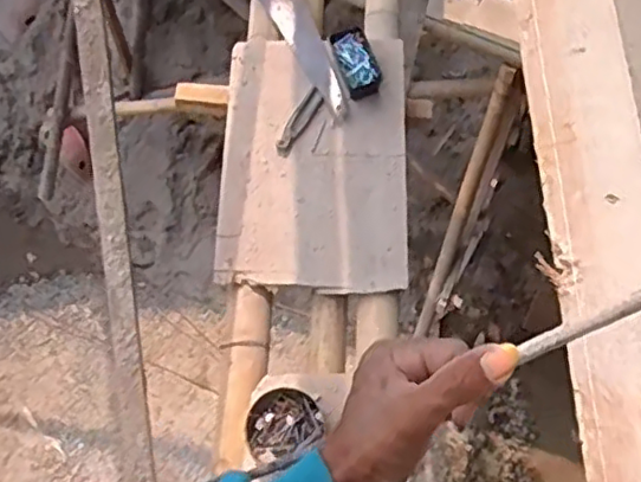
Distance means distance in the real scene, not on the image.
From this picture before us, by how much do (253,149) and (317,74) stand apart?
215 mm

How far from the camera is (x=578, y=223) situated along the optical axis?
661 millimetres

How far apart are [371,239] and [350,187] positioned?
114 millimetres

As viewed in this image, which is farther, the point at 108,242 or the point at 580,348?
the point at 108,242

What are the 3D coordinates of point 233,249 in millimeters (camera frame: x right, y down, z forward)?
(-166, 14, 1416)

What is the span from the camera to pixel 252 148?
4.794 feet

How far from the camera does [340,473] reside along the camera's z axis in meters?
0.400

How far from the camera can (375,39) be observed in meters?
1.463

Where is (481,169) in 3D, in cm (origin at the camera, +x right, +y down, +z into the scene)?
(63.6, -28.0, 281.3)

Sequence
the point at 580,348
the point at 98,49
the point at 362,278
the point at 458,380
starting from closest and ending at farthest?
the point at 458,380 → the point at 580,348 → the point at 98,49 → the point at 362,278

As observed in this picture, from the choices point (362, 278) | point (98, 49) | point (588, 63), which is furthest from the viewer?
point (362, 278)

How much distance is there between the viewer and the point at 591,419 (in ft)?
2.013

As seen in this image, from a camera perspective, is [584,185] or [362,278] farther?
[362,278]

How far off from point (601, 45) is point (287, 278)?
0.812 m

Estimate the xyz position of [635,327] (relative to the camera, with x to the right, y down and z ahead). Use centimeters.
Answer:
(26.9, 7.3, 61.4)

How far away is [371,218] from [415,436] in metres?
1.046

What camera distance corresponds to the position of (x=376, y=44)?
57.73 inches

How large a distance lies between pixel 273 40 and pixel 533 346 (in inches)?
50.27

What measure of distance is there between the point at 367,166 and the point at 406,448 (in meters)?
1.089

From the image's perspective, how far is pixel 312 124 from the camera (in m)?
1.477

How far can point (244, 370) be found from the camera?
4.548 ft

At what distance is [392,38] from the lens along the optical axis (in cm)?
145.7

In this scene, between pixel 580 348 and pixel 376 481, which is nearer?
pixel 376 481
